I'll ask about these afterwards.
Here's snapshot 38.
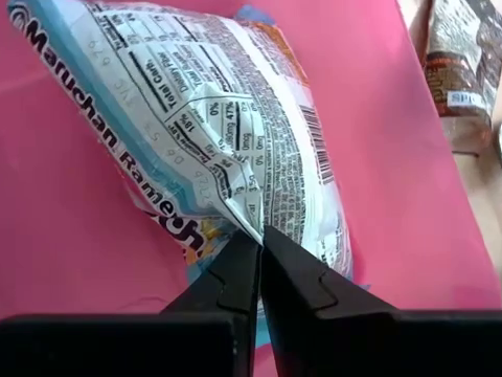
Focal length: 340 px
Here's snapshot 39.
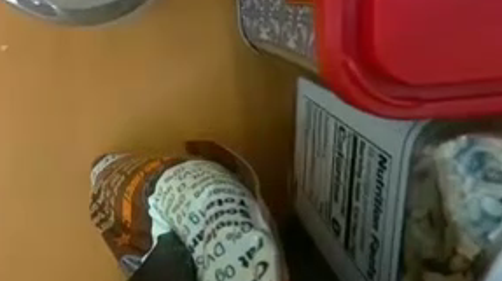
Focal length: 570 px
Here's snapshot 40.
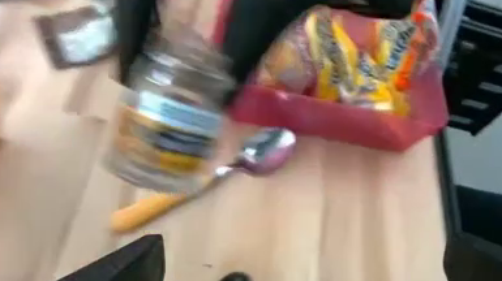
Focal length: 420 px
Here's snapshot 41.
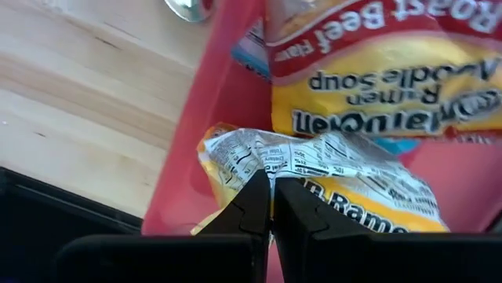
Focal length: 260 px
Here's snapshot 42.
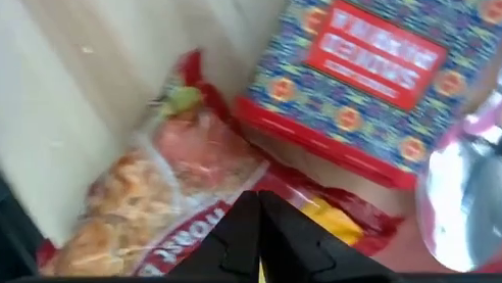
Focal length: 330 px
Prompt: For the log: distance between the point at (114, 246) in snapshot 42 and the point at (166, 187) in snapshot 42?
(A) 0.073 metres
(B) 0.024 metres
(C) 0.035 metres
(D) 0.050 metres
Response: C

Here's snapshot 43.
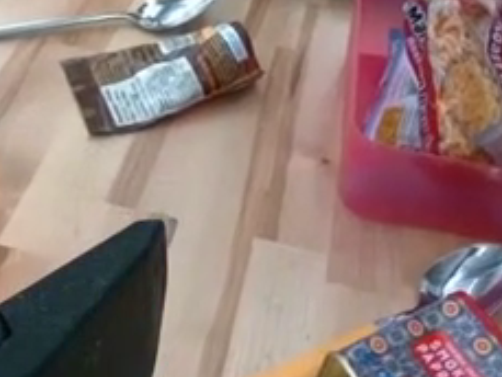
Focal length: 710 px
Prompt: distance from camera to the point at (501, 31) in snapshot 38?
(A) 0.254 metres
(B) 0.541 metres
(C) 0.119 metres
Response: A

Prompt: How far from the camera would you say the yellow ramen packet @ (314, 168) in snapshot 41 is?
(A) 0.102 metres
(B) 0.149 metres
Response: A

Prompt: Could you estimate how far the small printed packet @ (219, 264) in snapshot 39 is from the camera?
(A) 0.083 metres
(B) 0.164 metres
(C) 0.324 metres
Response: A

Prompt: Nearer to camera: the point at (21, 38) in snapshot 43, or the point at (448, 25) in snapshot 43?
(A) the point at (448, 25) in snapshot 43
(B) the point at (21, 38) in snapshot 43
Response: A

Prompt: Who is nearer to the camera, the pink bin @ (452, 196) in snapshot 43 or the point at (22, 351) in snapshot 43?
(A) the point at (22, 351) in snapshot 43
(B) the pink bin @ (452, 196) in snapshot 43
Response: A

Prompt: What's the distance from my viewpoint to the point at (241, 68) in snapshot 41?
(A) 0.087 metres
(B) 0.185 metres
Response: B

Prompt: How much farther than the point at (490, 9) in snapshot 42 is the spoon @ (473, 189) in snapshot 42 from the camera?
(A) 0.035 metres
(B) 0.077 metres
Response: A

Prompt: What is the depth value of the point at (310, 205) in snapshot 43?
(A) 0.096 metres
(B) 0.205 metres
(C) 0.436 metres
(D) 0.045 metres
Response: C

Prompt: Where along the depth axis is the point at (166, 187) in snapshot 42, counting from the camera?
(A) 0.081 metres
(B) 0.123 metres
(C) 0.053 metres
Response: B

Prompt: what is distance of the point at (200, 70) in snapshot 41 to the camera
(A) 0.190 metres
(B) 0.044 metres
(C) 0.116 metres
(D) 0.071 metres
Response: A

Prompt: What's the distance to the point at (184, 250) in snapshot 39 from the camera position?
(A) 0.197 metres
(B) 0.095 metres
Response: B

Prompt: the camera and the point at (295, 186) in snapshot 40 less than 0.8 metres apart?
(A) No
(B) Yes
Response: B

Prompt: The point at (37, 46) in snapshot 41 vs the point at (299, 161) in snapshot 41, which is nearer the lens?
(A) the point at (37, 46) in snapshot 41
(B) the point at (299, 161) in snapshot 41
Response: B

